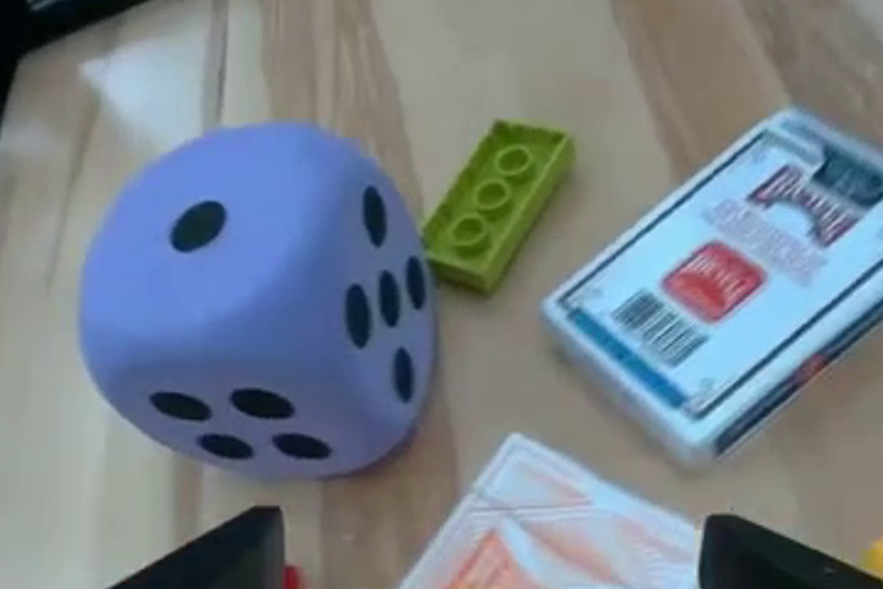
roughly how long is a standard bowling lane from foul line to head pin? It's about 18.3 metres (60 feet) from the foul line to the head pin.
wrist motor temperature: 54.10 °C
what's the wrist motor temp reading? 54.10 °C
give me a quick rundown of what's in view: A big purple die with black pips sits on a wood-grain surface, next to a green toy brick lying with its underside up. To the right is a boxed deck of cards with a barcode, and a white and orange item is partly visible at the bottom. Dark gripper fingers show at the lower edge.
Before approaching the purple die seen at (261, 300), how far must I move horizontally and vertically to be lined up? Go 2.0 in left and 0.4 in up.
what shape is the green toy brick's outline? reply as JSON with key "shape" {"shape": "rectangle"}
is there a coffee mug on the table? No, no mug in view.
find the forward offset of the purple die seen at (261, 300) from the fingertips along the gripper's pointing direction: That'd be 3.7 in.
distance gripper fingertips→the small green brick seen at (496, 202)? Looks like 7.5 in.
